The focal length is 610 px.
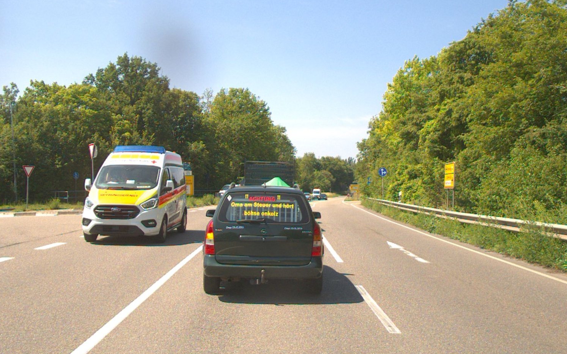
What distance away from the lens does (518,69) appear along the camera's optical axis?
2406 centimetres

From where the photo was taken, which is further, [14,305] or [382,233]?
[382,233]

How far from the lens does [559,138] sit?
18.8 meters

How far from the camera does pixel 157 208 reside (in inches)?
603

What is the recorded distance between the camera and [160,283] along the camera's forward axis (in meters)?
9.12

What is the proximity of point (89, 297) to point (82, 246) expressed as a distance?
6.32 m

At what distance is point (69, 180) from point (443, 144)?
33.6 meters

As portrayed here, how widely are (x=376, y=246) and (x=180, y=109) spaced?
57.9 m

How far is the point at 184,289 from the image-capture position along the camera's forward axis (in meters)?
8.83

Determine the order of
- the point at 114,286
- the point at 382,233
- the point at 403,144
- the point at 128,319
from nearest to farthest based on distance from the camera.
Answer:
1. the point at 128,319
2. the point at 114,286
3. the point at 382,233
4. the point at 403,144

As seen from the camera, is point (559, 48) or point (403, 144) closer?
point (559, 48)

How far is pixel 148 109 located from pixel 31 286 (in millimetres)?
59282

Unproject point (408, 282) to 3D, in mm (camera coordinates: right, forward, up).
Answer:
(1965, 9635, -1581)

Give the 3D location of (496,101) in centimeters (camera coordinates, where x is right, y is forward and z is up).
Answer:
(773, 2234, 260)

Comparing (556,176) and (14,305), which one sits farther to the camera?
(556,176)

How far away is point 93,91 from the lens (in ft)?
202

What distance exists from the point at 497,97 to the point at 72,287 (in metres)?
17.6

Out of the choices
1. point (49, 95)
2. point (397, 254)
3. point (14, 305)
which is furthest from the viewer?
point (49, 95)

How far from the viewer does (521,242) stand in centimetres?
1369

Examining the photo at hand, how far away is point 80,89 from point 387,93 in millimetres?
30540

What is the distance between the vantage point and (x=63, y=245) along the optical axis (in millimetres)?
14371

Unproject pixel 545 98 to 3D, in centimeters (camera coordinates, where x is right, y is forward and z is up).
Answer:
(934, 2195, 268)

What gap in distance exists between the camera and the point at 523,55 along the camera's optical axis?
21489 millimetres
